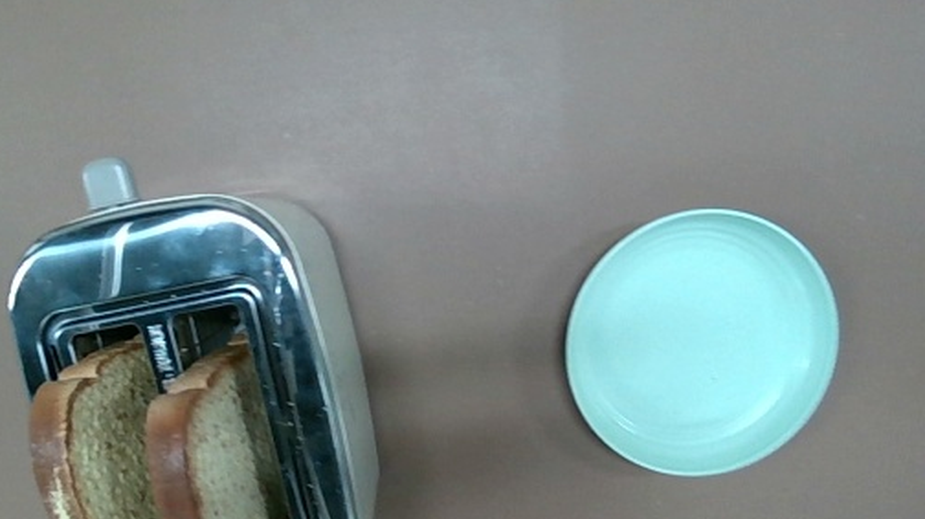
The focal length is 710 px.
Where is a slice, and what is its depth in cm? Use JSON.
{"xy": [217, 477], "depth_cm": 33.8}
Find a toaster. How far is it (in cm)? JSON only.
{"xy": [188, 272], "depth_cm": 34.5}
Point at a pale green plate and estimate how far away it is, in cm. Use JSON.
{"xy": [702, 336], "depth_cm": 53.2}
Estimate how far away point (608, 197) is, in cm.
51.9
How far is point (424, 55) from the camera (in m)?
0.50
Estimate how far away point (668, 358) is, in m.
0.54
